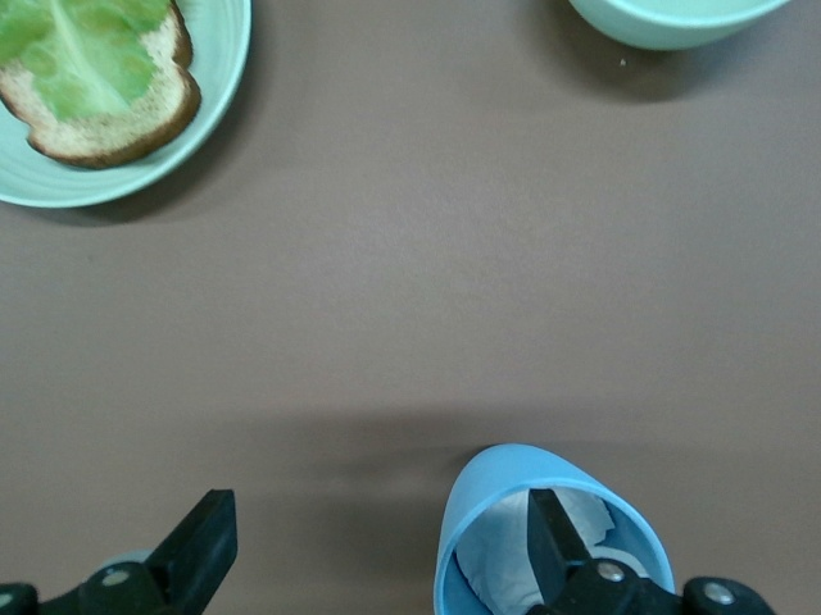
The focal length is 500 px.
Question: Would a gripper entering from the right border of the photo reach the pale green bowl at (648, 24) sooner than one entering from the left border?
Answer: yes

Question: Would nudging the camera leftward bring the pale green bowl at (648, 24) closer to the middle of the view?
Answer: no

